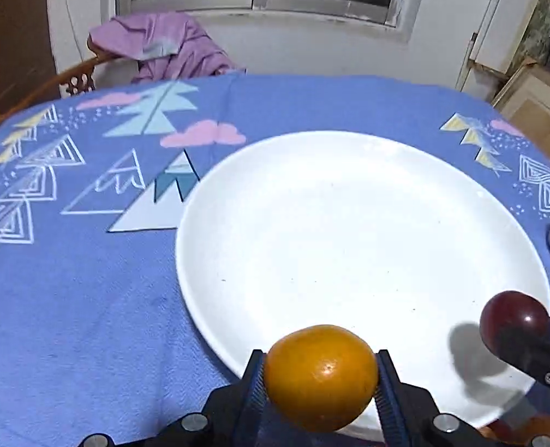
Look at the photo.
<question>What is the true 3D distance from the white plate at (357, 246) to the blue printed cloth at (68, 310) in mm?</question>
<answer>Going straight from the white plate at (357, 246) to the blue printed cloth at (68, 310) covers 206 mm.</answer>
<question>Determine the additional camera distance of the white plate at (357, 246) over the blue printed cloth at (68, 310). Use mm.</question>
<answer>The difference in camera distance, the white plate at (357, 246) minus the blue printed cloth at (68, 310), is 45 mm.</answer>
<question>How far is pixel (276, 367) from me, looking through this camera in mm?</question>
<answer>The distance from the camera to pixel (276, 367) is 95 mm.</answer>
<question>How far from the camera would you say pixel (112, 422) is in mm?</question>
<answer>From where the picture was taken, pixel (112, 422) is about 141 mm away.</answer>
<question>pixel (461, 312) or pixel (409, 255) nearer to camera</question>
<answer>Out of pixel (461, 312) and pixel (409, 255), closest to the camera is pixel (461, 312).</answer>
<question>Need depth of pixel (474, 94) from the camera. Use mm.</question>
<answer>The camera sees pixel (474, 94) at a depth of 1257 mm.</answer>
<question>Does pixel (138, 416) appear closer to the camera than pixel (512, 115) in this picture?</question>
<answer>yes</answer>
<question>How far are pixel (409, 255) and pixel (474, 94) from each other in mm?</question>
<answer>Measured point to point, pixel (409, 255) and pixel (474, 94) are 1440 mm apart.</answer>
